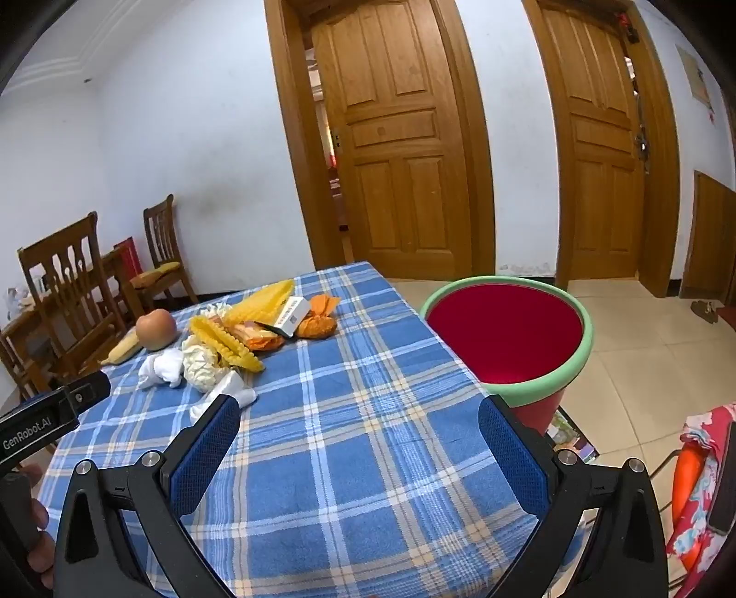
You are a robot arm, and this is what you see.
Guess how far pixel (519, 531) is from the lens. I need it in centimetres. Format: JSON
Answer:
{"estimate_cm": 11.5}
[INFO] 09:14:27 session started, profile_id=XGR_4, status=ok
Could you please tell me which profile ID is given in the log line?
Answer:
The profile ID is XGR_4.
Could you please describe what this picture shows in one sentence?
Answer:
A gripper is held over a table with a checked cloth and a pile of assorted items, beside a large open bin in a room with wooden doors and chairs.
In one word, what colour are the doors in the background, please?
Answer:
Brown
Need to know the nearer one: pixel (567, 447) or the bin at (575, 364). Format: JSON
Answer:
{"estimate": "bin at (575, 364)"}
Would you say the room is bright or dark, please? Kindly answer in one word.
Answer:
Bright
